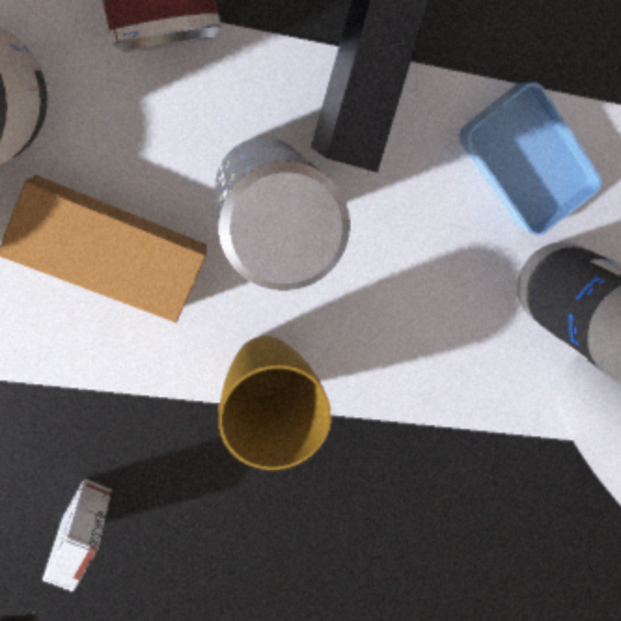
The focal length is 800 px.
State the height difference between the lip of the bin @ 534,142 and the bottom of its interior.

1.5 centimetres

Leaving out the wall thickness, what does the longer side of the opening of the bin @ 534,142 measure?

7.4 centimetres

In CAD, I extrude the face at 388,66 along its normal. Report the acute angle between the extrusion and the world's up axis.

0°

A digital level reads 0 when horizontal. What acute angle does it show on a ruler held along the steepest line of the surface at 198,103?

0°

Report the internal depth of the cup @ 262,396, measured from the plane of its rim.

7.2 centimetres

